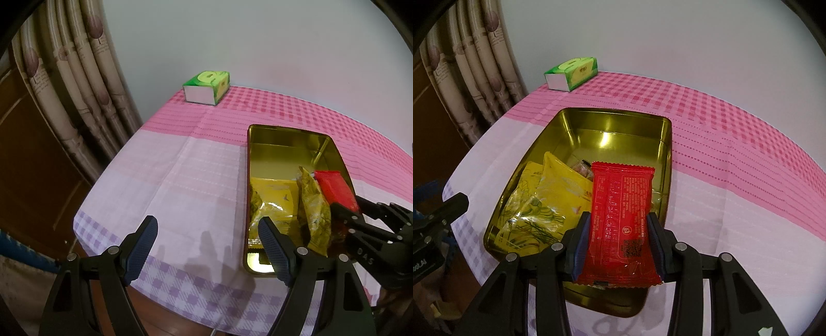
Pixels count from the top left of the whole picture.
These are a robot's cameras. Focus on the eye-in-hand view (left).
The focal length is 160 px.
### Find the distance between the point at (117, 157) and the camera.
about 320 millimeters

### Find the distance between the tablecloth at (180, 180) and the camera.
about 267 millimeters

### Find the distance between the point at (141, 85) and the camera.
about 614 millimeters

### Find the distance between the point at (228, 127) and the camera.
about 342 millimeters

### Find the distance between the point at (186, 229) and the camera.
about 215 millimeters

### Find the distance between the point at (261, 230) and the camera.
about 103 millimeters

